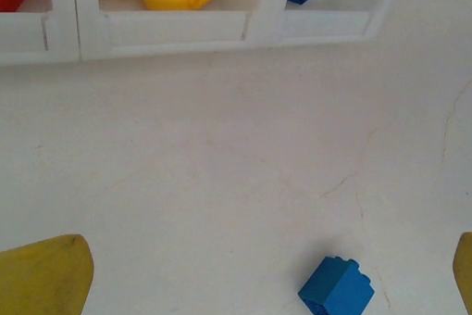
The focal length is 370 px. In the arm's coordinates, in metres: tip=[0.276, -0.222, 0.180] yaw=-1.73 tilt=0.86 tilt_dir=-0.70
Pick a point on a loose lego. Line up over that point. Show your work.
Loose lego: at (337, 295)
Where the gripper would land: (141, 231)
Error right in the picture ≈ 0.130 m
Error up in the picture ≈ -0.047 m
Picture right, in the arm's axes = (cos(yaw), sin(yaw)) = (cos(-1.73), sin(-1.73)) = (-0.159, -0.987)
Picture up, in the arm's axes = (-sin(yaw), cos(yaw)) = (0.987, -0.159)
Move = error right * picture right + error up * picture up = 0.130 * (-0.159, -0.987) + (-0.047) * (0.987, -0.159) = (-0.067, -0.121) m
Goal = tip + move = (0.276, -0.222) + (-0.067, -0.121) = (0.209, -0.343) m
Distance to move = sqrt((-0.067)^2 + (-0.121)^2) = 0.138 m
Lined up before the move (within 0.02 m)? 0.138 >= 0.02, so no
